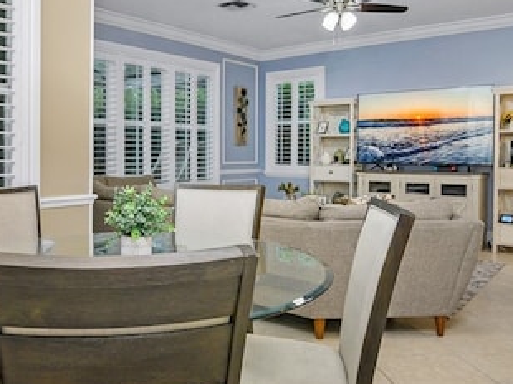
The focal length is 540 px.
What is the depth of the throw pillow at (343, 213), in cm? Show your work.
Edges: (319, 212), (365, 213)
True span ≈ 28.6 cm
Apparent span = √((365 − 319)² + (213 − 212)²) = 46 px
Depth = focal length × true span ÷ apparent span = 540 × 28.6 ÷ 46 = 335.7 cm
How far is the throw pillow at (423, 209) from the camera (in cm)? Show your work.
Edges: (398, 205), (453, 206)
True span ≈ 34.7 cm
Apparent span = √((453 − 398)² + (206 − 205)²) = 55 px
Depth = focal length × true span ÷ apparent span = 540 × 34.7 ÷ 55 = 340.7 cm
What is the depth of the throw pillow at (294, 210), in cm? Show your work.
Edges: (263, 207), (320, 210)
True span ≈ 35.8 cm
Apparent span = √((320 − 263)² + (210 − 207)²) = 57 px
Depth = focal length × true span ÷ apparent span = 540 × 35.8 ÷ 57 = 339.2 cm
